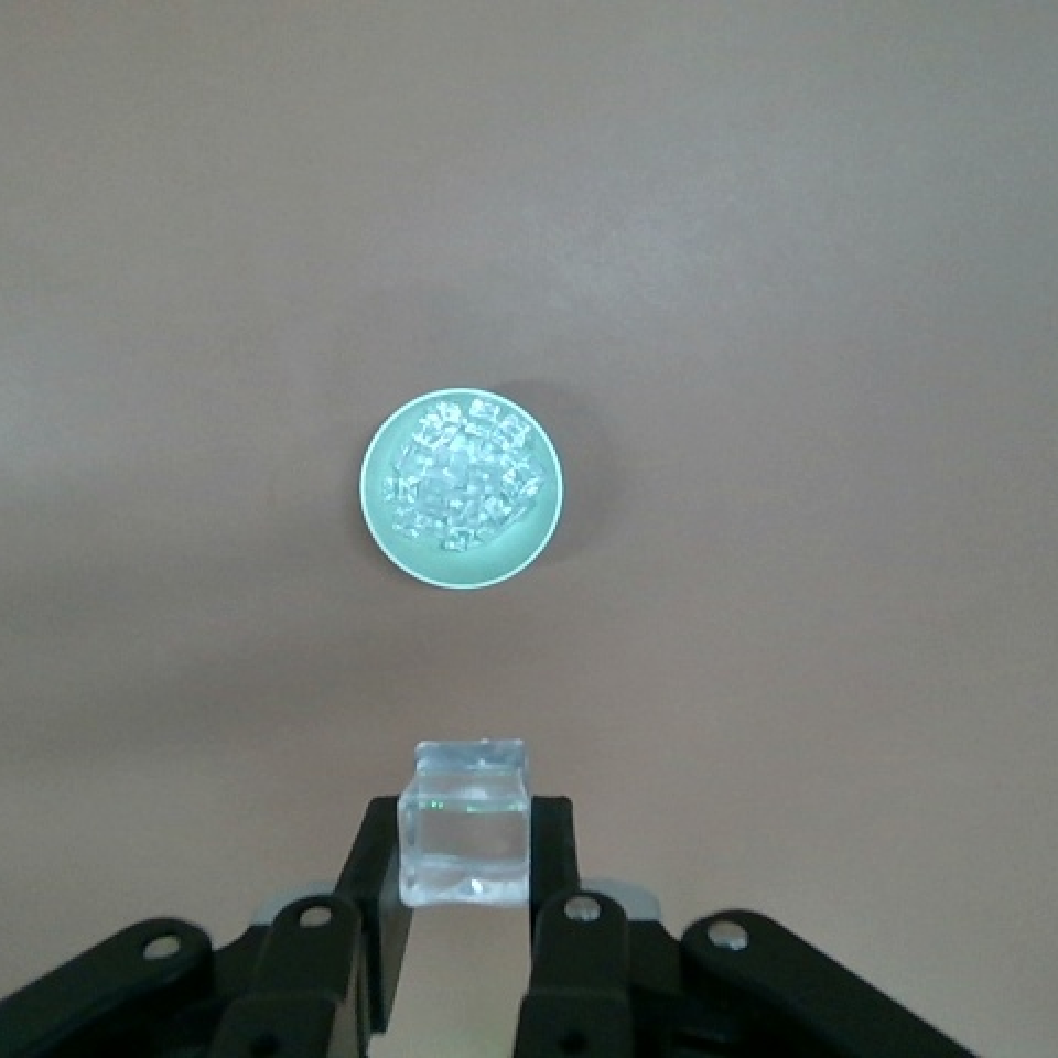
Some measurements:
> Does the pale green bowl measure less than 20 cm from side to side?
Yes
